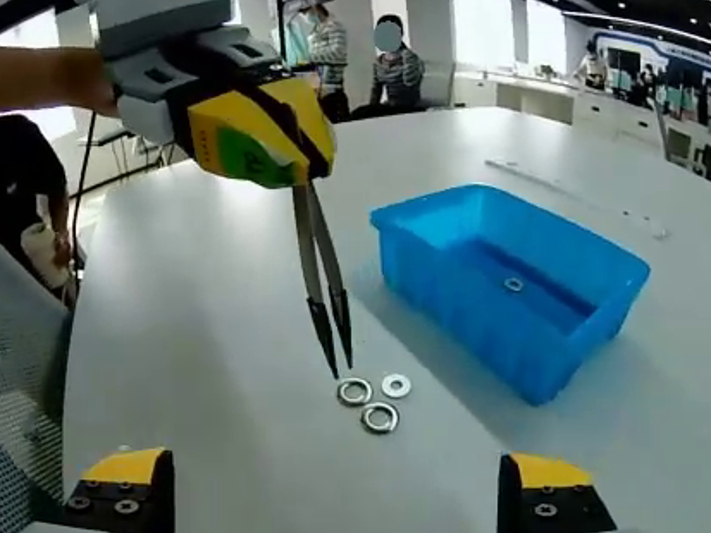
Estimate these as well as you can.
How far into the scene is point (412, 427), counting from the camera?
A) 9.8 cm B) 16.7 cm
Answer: B)
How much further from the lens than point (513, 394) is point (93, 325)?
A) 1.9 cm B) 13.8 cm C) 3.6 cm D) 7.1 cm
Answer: D)
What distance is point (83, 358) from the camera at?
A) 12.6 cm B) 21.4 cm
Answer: B)
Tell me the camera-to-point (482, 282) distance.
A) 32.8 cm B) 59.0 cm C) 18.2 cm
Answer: C)
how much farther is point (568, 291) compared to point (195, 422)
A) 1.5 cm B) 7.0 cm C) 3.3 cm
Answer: B)
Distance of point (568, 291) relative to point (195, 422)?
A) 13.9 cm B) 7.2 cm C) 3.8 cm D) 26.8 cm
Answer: D)
